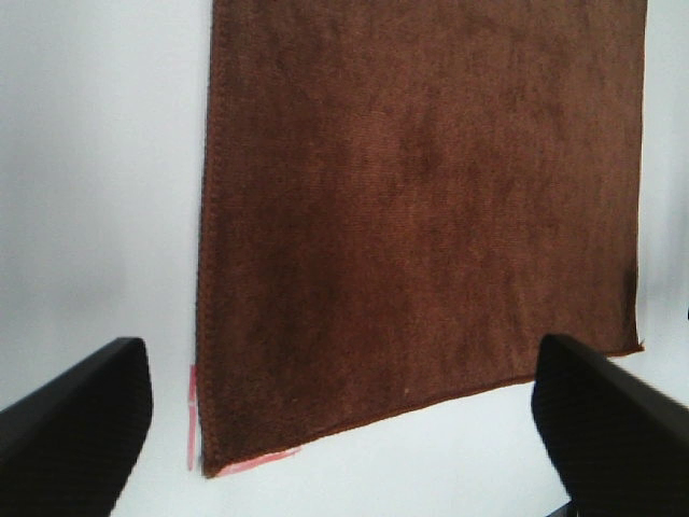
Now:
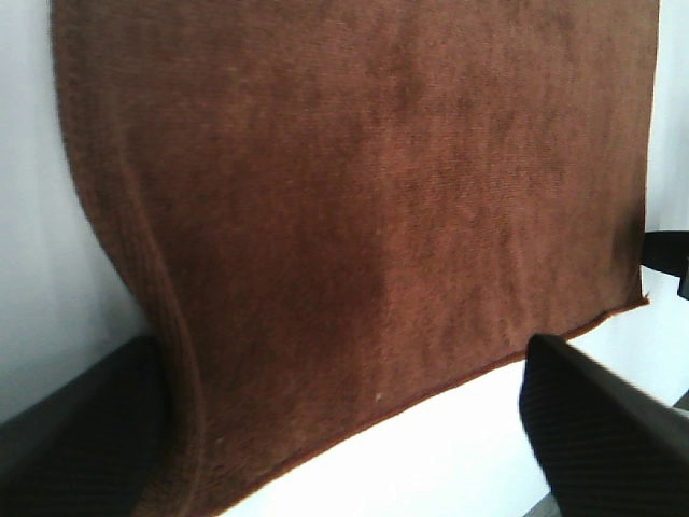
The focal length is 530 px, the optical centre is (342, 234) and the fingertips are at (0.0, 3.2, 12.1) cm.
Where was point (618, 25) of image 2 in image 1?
[604, 112]
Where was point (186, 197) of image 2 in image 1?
[280, 226]
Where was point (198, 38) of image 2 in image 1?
[291, 124]
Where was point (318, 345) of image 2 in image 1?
[363, 342]
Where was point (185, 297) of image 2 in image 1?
[277, 294]
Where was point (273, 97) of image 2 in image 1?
[337, 162]
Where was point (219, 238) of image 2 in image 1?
[299, 255]
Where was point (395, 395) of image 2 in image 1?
[419, 393]
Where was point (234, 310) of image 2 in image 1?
[307, 307]
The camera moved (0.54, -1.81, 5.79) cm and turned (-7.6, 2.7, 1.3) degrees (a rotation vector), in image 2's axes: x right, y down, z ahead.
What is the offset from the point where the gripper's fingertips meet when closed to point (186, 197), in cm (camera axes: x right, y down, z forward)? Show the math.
Match in image 1: (280, 226)
Lens distortion: small
Corrected for the turn = (280, 226) rotated by (7.6, -2.7, -1.3) degrees = (253, 157)
Disparity in x = 253 - 186 = 67 px
Pixels from centre = 253 - 342 = -89 px
Depth = (focal length · move right - pixels from centre · move ahead) / disparity = (530 · 0.54 - (-89) · 5.79) / 67 = (286.2 - (-515.31)) / 67 = 801.51 / 67 = 12.0 cm
Right of the camera = (x - centre x) · depth / focal length = (186 - 342) · 12.0 / 530 = -3.5 cm
Down from the camera = (y - centre y) · depth / focal length = (197 - 234) · 12.0 / 530 = -0.8 cm
Offset = (right, down, depth) - fingertips = (-3.5, -0.8, 12.0) - (0.0, 3.2, 12.1) = (-3.5, -4.0, -0.1) cm
Between the fingers? no
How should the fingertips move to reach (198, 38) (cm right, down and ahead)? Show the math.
Match in image 1: (291, 124)
Lens distortion: small
Corrected for the turn = (291, 124) rotated by (7.6, -2.7, -1.3) degrees = (260, 49)
Disparity in x = 260 - 198 = 62 px
Pixels from centre = 260 - 342 = -82 px
Depth = (focal length · move right - pixels from centre · move ahead) / disparity = (530 · 0.54 - (-82) · 5.79) / 62 = (286.2 - (-474.78)) / 62 = 760.98 / 62 = 12.3 cm
Right of the camera = (x - centre x) · depth / focal length = (198 - 342) · 12.3 / 530 = -3.3 cm
Down from the camera = (y - centre y) · depth / focal length = (38 - 234) · 12.3 / 530 = -4.5 cm
Offset = (right, down, depth) - fingertips = (-3.3, -4.5, 12.3) - (0.0, 3.2, 12.1) = (-3.3, -7.7, 0.2) cm
Between the fingers? no
